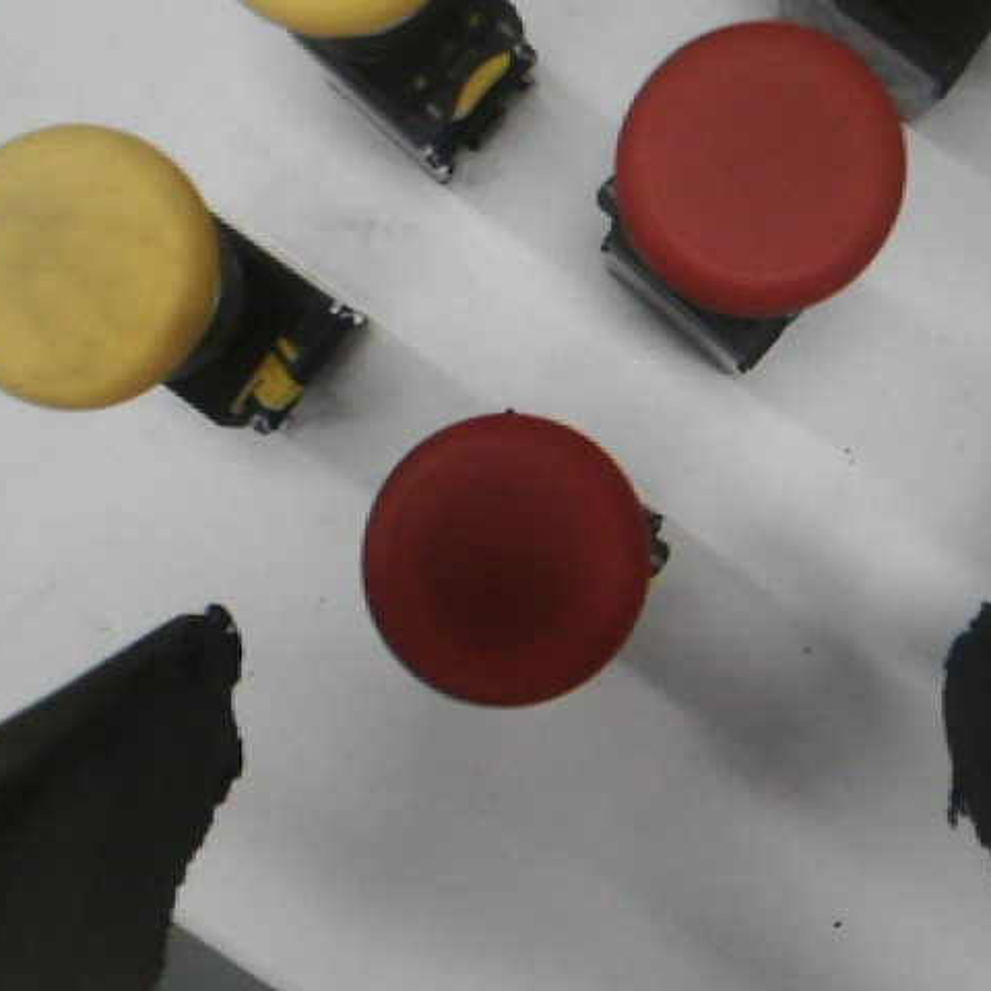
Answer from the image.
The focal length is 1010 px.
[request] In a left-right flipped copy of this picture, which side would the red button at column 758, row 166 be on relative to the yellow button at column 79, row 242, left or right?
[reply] left
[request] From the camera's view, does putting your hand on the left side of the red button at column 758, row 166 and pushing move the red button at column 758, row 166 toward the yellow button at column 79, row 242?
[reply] no
